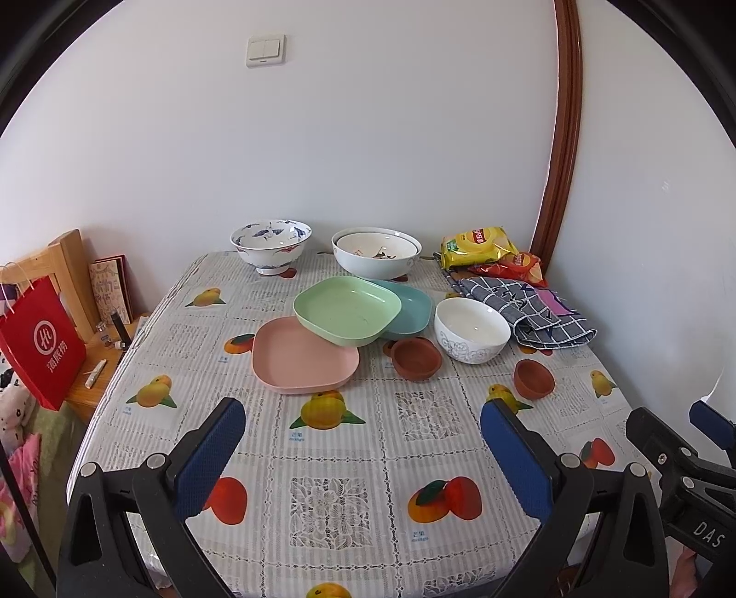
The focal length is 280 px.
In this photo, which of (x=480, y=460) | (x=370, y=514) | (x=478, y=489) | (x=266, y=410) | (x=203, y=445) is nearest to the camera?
(x=203, y=445)

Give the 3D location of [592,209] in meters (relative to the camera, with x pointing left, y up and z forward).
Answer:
(-0.614, 0.299, 0.530)

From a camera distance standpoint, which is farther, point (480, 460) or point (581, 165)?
point (581, 165)

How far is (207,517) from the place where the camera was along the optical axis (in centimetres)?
20.1

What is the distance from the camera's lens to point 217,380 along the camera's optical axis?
0.349 m

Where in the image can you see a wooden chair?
(69, 267)

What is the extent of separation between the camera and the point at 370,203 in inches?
26.25

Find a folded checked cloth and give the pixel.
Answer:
[529, 311]

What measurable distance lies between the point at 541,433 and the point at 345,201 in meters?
0.636

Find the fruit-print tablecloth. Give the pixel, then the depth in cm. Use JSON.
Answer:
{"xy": [331, 460], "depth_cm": 27.9}

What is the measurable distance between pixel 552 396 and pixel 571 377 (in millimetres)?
84

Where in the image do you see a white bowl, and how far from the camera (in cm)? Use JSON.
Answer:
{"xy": [472, 329], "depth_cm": 44.5}

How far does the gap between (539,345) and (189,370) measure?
1.922 ft

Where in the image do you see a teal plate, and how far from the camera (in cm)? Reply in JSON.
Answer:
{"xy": [412, 308], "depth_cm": 50.9}

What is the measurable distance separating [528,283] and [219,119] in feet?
2.771

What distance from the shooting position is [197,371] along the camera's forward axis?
355 millimetres

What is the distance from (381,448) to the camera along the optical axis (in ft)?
0.973

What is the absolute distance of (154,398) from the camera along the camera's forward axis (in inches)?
11.90

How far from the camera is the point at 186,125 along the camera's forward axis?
1.562 feet

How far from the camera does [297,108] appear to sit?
0.509m

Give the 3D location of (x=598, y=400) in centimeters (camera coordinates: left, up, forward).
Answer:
(-40.7, -13.9, 35.0)

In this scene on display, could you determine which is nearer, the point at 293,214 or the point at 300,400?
the point at 300,400

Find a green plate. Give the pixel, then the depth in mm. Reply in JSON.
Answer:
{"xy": [347, 311], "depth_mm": 442}
